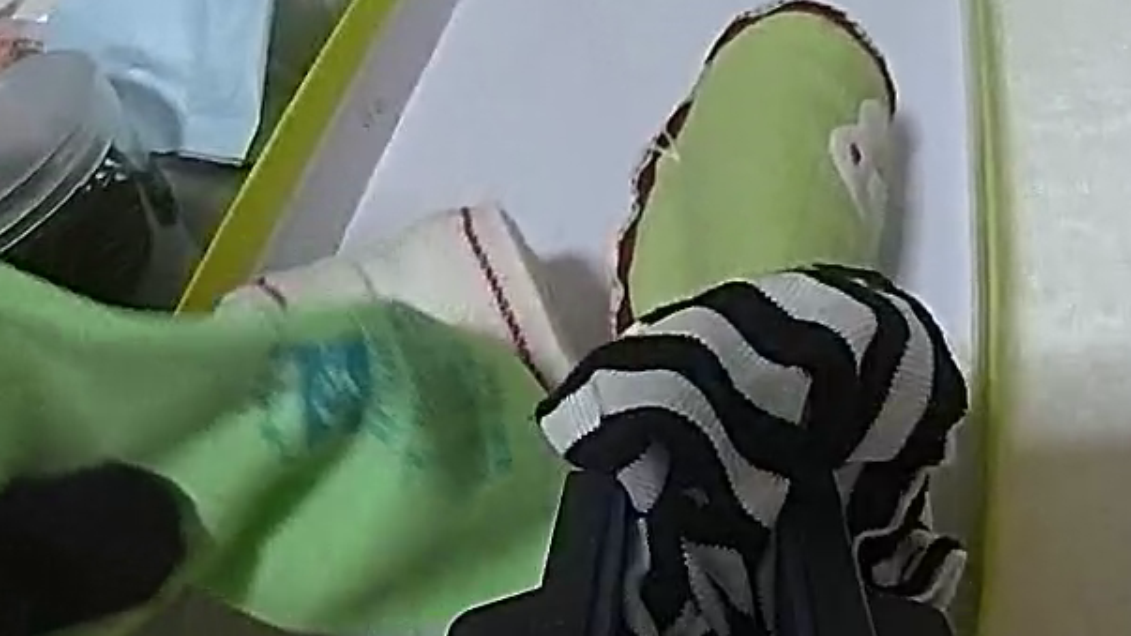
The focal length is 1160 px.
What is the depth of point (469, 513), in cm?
15.1
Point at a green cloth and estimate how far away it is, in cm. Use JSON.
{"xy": [769, 167], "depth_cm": 18.3}
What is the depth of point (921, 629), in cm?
9.3
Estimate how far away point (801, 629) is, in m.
0.094
